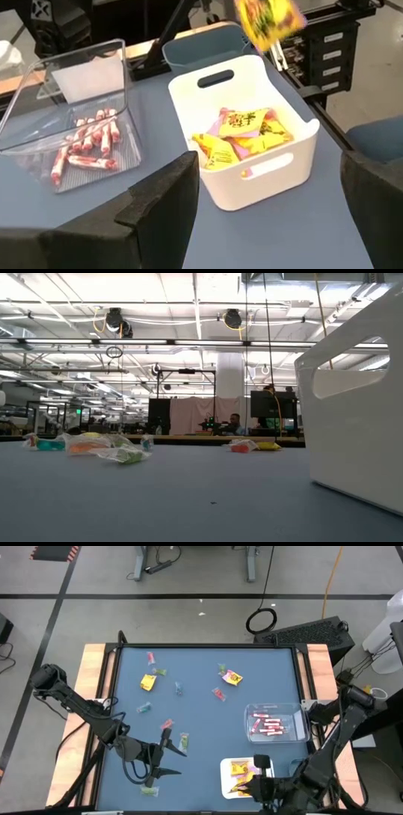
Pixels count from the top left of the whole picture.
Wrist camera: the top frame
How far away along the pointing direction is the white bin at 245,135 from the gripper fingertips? Still 276 mm.
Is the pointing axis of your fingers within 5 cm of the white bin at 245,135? No.
